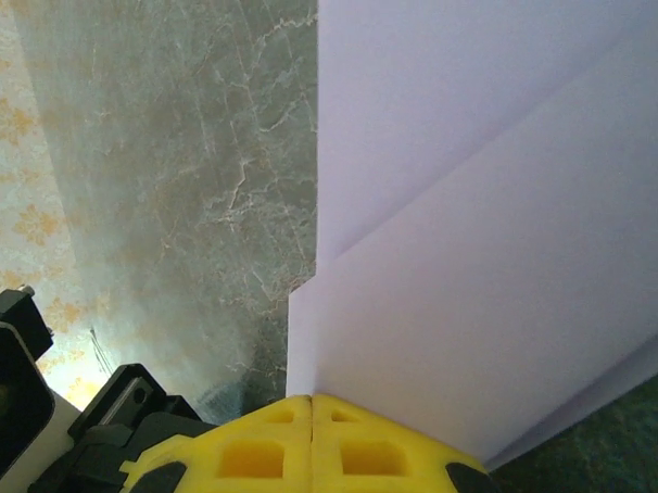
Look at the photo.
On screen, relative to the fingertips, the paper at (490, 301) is higher.
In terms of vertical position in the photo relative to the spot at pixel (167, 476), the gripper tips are further up.
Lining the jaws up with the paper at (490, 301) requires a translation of 3 cm right and 4 cm up.
